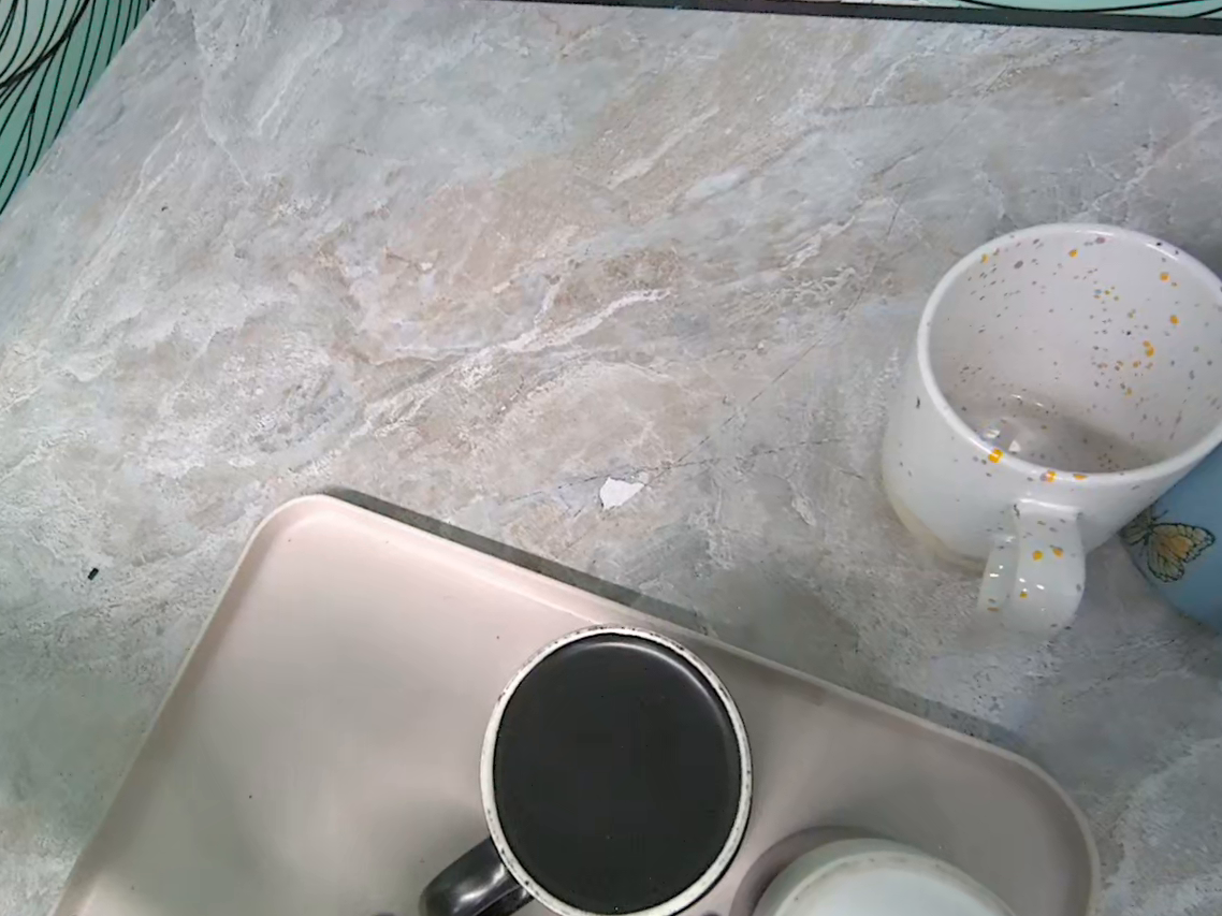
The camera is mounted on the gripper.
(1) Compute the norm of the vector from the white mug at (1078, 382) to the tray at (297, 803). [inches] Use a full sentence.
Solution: Going straight from the white mug at (1078, 382) to the tray at (297, 803) covers 14.5 inches.
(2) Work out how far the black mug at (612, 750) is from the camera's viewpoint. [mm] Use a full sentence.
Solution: Looking through the camera, the black mug at (612, 750) is about 213 millimetres away.
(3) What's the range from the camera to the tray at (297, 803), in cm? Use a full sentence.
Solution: In camera coordinates, the tray at (297, 803) has a depth of 33.1 centimetres.
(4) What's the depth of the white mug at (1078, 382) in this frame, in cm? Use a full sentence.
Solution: From the lens, the white mug at (1078, 382) is about 28.8 centimetres away.
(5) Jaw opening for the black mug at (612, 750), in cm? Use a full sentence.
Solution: The estimated width of the black mug at (612, 750) is 7.4 centimetres.
